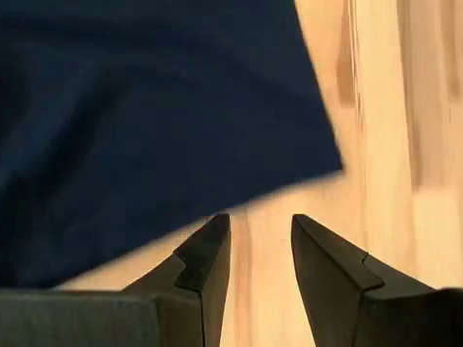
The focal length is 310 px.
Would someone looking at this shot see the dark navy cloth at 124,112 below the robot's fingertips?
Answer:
No.
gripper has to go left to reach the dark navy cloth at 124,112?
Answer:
Yes.
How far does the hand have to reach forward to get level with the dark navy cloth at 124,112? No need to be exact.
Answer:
Approximately 0.06 meters.
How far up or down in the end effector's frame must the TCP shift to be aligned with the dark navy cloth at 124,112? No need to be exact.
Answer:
0.03 meters up.
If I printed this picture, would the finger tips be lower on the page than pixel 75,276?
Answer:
No.
